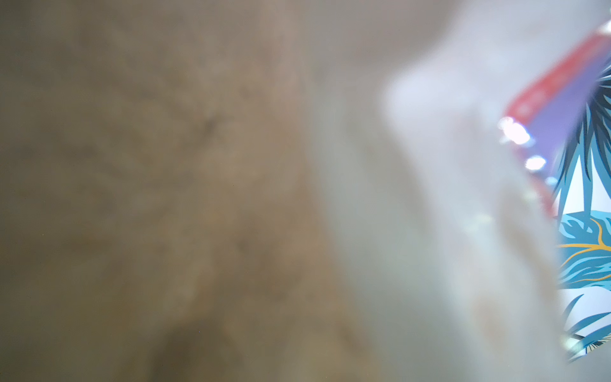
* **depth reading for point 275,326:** 0.093 metres
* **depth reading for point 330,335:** 0.111 metres
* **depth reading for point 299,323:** 0.100 metres
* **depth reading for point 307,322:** 0.098 metres
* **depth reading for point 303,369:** 0.065 metres
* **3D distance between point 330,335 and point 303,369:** 0.053 metres
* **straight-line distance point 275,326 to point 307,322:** 0.015 metres
